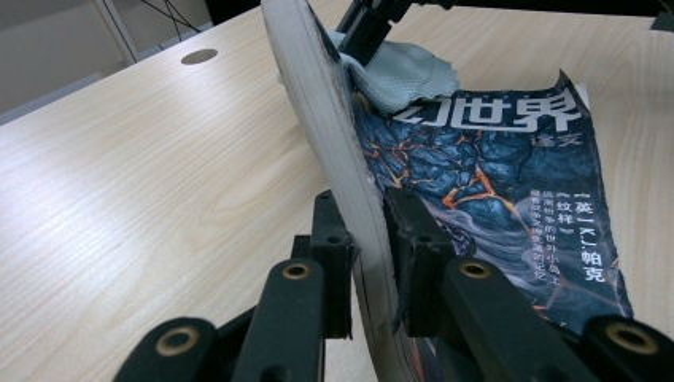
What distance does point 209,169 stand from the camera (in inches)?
10.85

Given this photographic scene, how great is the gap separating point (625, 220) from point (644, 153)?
7.0cm

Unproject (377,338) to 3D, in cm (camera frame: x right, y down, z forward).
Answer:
(1.0, 3.6, 8.5)

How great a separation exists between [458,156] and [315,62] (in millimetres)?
188

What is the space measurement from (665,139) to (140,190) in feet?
1.246

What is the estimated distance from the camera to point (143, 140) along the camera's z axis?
0.323 metres

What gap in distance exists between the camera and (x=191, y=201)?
0.249m

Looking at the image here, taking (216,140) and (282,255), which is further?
(216,140)

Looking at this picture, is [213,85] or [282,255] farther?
[213,85]

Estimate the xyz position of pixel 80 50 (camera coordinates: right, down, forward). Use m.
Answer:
(-1.432, -0.788, 1.907)

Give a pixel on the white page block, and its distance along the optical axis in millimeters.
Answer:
(334, 134), 78 millimeters

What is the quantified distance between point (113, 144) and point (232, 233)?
0.635ft

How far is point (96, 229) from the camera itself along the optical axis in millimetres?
241

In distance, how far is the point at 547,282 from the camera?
16.7cm

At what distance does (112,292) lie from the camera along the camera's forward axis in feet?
0.655

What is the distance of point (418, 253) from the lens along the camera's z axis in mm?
75

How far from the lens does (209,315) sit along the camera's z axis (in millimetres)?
180

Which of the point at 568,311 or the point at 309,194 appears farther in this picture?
the point at 309,194
